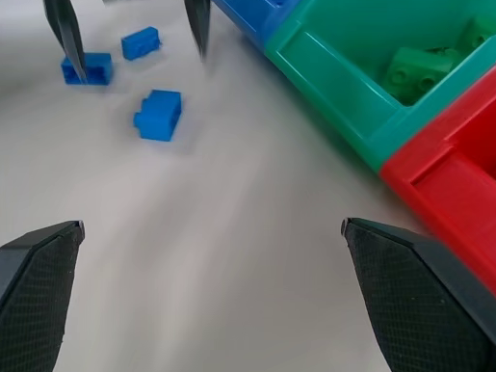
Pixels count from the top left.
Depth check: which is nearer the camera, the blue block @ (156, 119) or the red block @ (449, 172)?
red block

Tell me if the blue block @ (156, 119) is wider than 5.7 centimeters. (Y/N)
N

